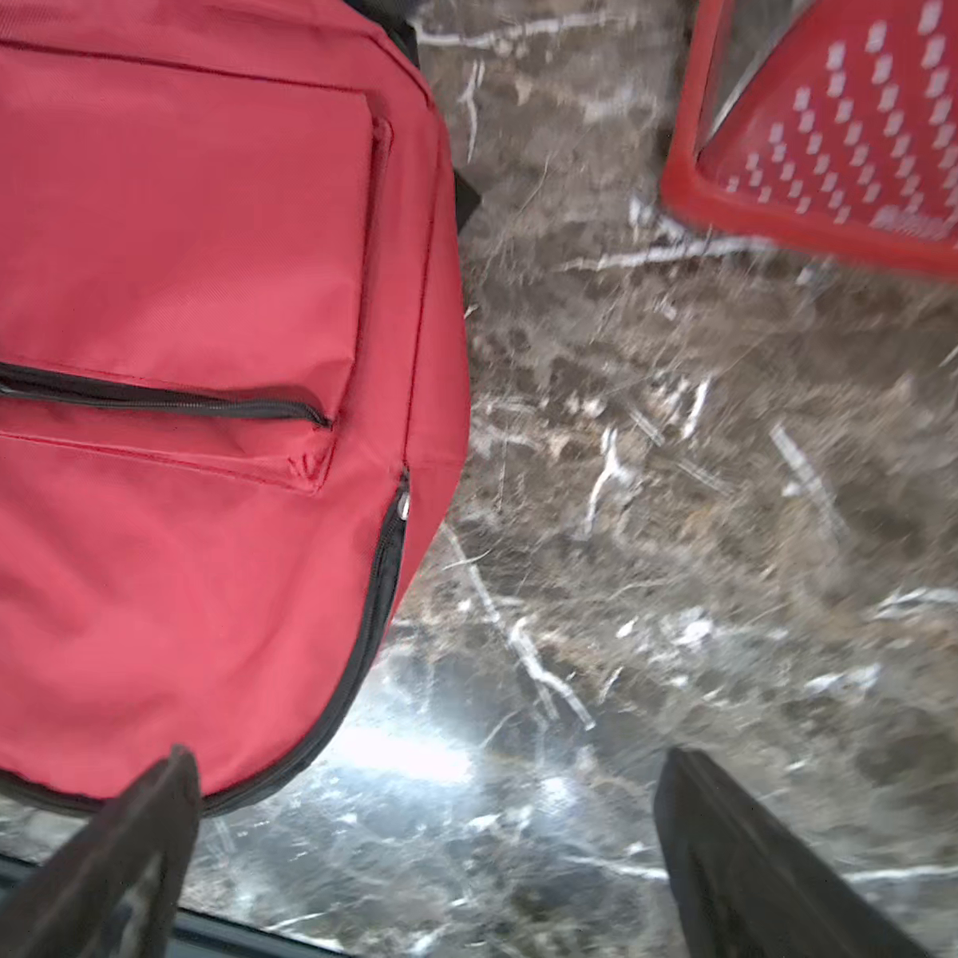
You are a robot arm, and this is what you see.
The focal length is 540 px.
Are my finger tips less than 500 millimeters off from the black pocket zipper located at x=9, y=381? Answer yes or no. yes
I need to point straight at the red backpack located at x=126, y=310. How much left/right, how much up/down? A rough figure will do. 163 millimeters left; 35 millimeters up
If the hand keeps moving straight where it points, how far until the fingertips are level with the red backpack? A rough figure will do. 227 millimeters
